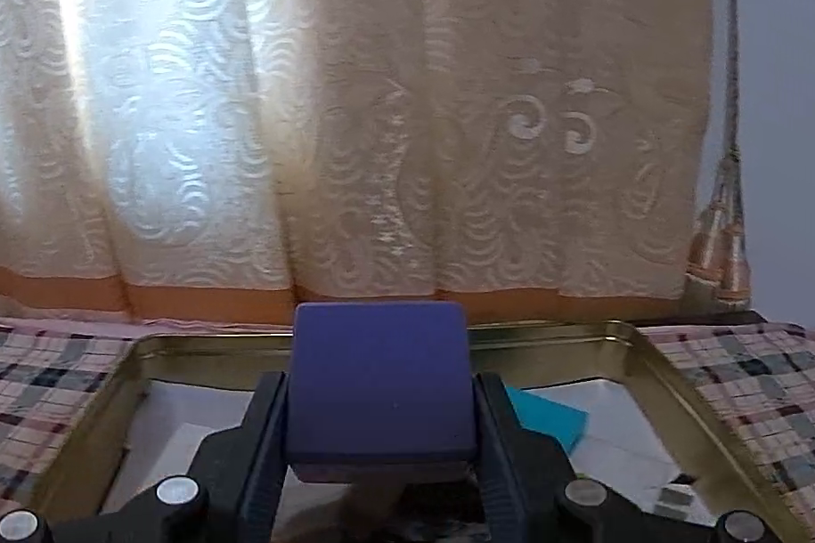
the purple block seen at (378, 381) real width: 38 millimeters.
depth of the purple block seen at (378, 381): 111 millimeters.
